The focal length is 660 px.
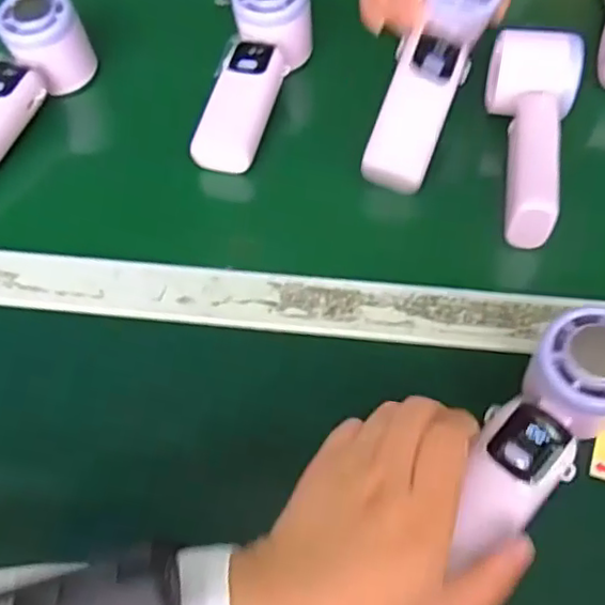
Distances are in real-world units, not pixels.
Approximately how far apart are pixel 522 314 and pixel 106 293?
259 millimetres

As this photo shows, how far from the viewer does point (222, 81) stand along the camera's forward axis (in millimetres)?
502

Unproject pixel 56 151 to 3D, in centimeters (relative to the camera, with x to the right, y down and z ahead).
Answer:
(-19.8, -12.0, 56.2)

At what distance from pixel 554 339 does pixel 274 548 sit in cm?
16.8

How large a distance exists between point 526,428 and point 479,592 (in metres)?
0.09

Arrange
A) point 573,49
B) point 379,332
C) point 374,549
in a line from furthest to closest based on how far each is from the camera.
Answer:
point 573,49, point 379,332, point 374,549

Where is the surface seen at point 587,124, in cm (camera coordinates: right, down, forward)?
(23.2, -14.3, 54.4)

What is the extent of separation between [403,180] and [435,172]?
69 mm

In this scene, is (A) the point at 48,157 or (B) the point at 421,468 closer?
(B) the point at 421,468

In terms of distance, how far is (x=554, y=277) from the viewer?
1.957 ft

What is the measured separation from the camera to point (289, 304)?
41.3 centimetres

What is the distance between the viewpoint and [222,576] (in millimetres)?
256

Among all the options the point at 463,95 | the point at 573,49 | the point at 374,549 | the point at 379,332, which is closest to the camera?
the point at 374,549

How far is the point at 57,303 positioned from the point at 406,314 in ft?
0.72

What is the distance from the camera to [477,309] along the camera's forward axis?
15.76 inches

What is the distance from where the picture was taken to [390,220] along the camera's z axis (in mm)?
508

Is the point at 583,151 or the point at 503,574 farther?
the point at 583,151

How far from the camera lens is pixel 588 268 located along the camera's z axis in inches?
22.87

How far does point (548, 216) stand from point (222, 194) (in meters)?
0.23

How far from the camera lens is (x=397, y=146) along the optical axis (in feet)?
1.49

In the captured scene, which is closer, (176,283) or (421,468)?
(421,468)

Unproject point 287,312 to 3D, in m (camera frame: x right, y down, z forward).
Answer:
(-0.009, 0.007, 0.410)

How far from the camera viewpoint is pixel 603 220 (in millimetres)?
563
